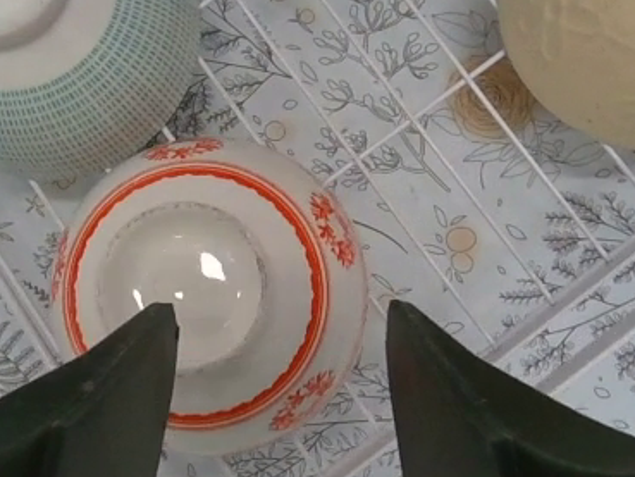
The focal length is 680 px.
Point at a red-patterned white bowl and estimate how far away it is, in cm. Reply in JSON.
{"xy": [214, 228], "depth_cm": 18.8}
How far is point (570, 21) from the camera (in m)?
0.22
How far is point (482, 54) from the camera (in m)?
0.30
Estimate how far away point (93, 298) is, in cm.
20.0
